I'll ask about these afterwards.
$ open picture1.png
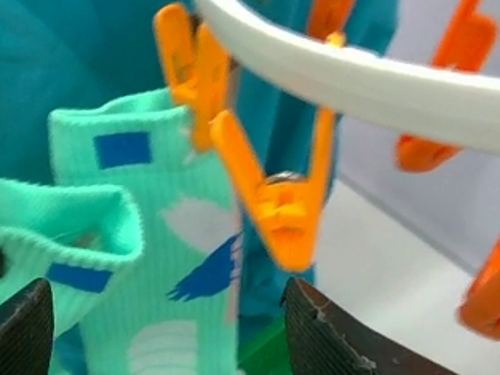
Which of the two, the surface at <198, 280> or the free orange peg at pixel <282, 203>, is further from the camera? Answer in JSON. {"estimate": "surface at <198, 280>"}
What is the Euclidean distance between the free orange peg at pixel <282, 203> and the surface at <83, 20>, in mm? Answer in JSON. {"estimate_mm": 183}
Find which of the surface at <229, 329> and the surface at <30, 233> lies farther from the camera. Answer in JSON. {"estimate": "surface at <229, 329>"}
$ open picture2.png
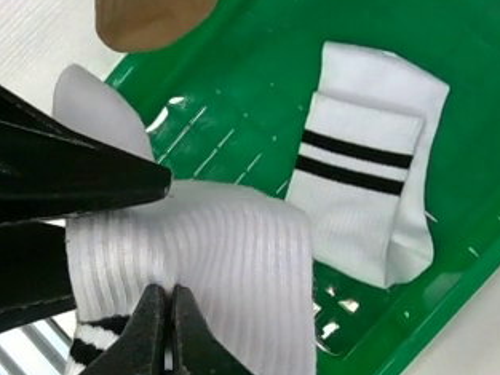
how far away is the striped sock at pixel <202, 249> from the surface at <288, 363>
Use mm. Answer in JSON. {"estimate_mm": 35}
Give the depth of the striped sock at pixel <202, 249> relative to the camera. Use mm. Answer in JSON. {"estimate_mm": 152}
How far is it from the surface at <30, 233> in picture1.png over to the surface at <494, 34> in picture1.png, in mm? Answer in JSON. {"estimate_mm": 166}
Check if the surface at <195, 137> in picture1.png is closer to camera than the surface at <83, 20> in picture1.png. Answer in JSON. {"estimate": true}
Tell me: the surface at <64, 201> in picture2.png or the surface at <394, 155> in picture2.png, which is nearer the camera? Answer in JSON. {"estimate": "surface at <64, 201> in picture2.png"}
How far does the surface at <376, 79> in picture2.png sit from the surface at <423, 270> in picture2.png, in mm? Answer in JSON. {"estimate_mm": 128}
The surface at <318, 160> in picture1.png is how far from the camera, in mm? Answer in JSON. {"estimate_mm": 182}
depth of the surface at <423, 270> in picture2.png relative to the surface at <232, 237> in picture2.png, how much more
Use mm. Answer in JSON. {"estimate_mm": 258}
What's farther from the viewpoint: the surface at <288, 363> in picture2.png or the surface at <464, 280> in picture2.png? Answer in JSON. {"estimate": "surface at <464, 280> in picture2.png"}
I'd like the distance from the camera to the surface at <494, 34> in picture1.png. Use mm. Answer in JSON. {"estimate_mm": 196}
